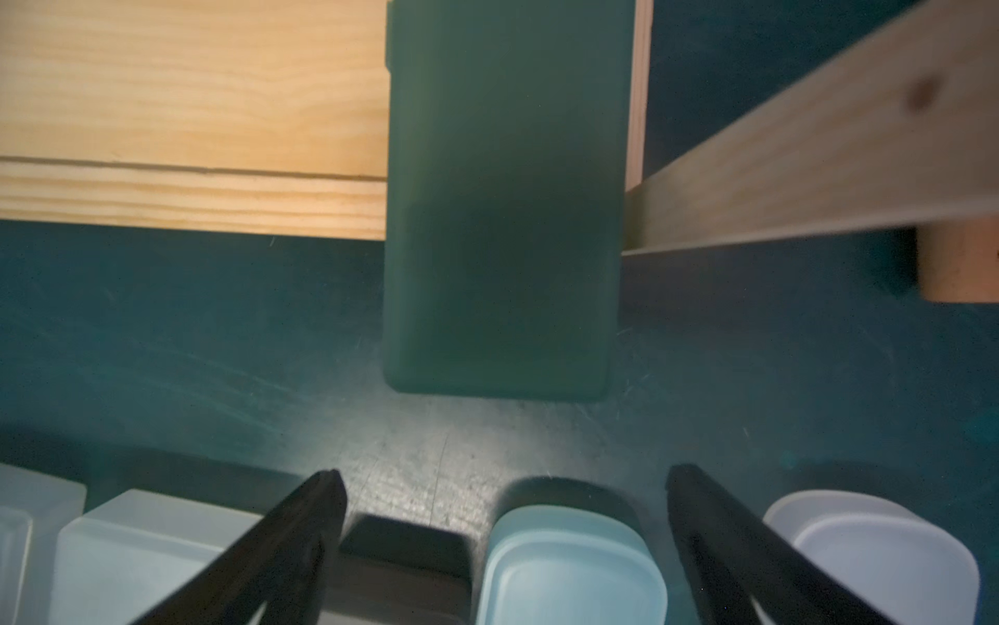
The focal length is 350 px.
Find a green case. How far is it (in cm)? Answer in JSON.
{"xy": [511, 74], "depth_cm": 10.0}
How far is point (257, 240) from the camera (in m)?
0.148
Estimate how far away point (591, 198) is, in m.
0.102
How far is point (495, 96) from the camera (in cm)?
10.0
